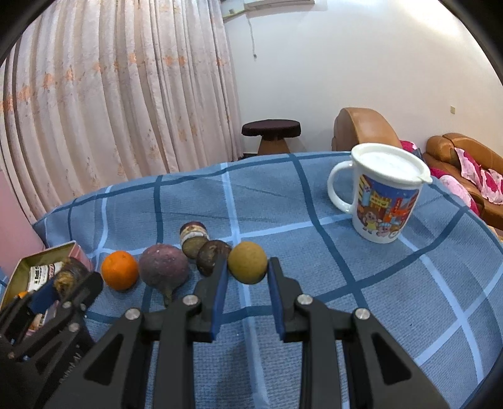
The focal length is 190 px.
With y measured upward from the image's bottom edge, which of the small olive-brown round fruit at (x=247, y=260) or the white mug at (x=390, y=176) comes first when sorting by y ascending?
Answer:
the small olive-brown round fruit
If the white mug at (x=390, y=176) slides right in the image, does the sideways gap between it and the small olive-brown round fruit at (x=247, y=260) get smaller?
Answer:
no
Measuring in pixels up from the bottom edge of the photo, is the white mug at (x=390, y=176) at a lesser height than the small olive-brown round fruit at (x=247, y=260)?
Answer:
no
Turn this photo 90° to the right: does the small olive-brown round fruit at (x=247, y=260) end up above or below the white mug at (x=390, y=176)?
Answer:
above
